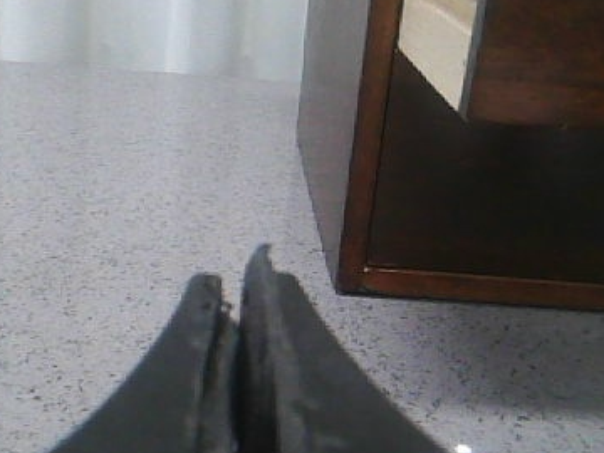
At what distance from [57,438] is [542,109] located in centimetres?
18.2

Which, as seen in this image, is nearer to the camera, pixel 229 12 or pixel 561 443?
pixel 561 443

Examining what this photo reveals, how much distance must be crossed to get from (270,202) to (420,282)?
0.435 feet

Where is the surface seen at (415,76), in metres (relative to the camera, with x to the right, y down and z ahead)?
(0.047, -0.062, 0.341)

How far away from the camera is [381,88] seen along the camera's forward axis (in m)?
0.345

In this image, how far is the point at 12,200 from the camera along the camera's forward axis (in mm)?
448

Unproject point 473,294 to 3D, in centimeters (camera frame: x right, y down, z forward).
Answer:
(7.7, 3.0, 38.3)

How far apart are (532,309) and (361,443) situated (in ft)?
1.076

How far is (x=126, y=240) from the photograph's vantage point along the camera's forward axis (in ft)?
1.354

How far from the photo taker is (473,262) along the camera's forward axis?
0.379 m

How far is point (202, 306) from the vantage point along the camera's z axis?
0.115m

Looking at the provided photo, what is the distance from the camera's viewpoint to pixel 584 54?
0.769 ft

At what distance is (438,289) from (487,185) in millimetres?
52

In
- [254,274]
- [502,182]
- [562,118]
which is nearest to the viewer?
[254,274]

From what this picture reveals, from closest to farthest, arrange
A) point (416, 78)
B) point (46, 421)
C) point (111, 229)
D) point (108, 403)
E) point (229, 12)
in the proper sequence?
point (108, 403) → point (46, 421) → point (416, 78) → point (111, 229) → point (229, 12)

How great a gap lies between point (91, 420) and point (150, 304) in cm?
28.0

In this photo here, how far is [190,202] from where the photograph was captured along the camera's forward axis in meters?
0.472

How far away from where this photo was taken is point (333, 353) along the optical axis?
9.9 cm

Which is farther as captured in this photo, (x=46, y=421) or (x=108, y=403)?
(x=46, y=421)

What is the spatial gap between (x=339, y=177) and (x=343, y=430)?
30.7cm

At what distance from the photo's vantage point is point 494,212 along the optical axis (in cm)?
37.0

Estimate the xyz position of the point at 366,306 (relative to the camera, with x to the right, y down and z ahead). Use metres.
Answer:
(0.028, 0.035, 0.375)

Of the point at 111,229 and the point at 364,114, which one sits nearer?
the point at 364,114
